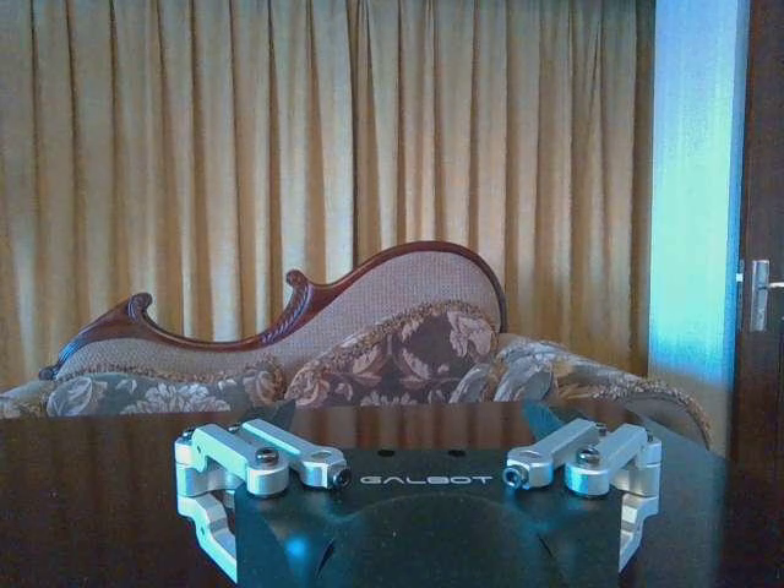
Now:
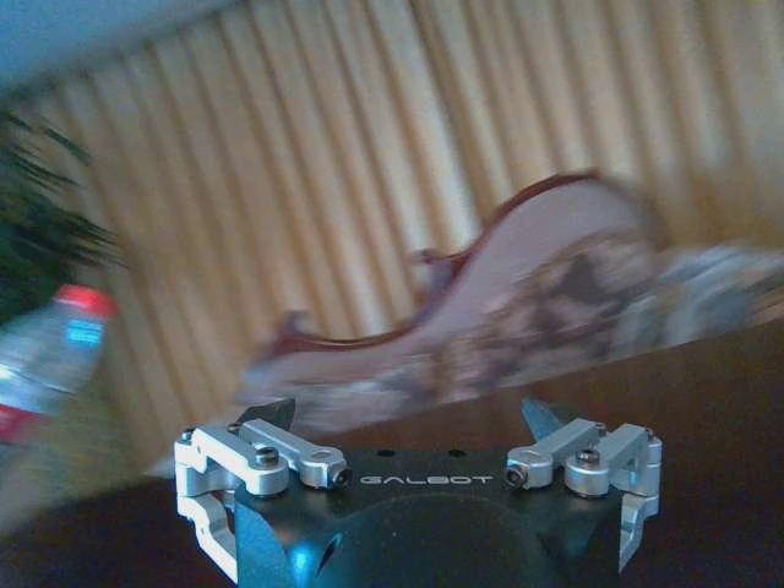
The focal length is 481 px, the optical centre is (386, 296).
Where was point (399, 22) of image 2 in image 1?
[336, 57]
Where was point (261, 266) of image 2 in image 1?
[119, 238]
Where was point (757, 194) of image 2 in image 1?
[583, 310]
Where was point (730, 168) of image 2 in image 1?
[569, 282]
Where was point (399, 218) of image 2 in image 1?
[281, 236]
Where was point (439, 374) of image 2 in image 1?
[277, 394]
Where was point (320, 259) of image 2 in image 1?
[187, 250]
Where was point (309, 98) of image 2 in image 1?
[226, 90]
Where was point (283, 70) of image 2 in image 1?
[208, 53]
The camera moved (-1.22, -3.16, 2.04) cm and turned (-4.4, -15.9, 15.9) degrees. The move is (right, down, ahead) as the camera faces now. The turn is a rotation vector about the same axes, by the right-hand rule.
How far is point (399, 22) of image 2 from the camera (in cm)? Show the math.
Same point in image 1: (336, 57)
Lens distortion: small
Corrected for the turn = (336, 57) rotated by (4.4, 15.9, -15.9) degrees = (398, 17)
Shift in y = 17 - 22 = -5 px, too small to triangulate
Depth ≈ 213.1 cm
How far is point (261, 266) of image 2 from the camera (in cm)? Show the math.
Same point in image 1: (119, 238)
Lens distortion: small
Corrected for the turn = (119, 238) rotated by (4.4, 15.9, -15.9) degrees = (262, 259)
Shift in y = 259 - 266 = -7 px, too small to triangulate
Depth ≈ 240.1 cm
